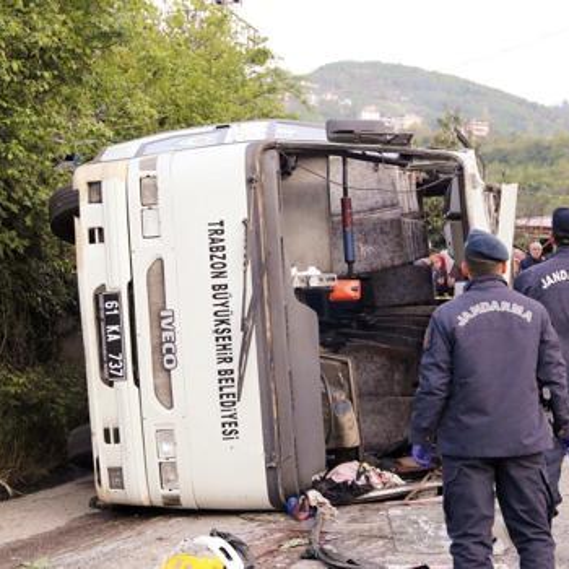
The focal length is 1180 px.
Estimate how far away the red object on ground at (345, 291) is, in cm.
762.9
